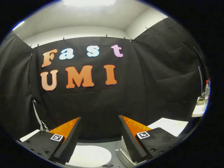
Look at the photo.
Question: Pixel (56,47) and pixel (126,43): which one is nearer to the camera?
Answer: Pixel (56,47).

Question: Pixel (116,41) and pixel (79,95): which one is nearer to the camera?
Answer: Pixel (79,95).

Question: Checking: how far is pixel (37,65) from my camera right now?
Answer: 82.8 cm.

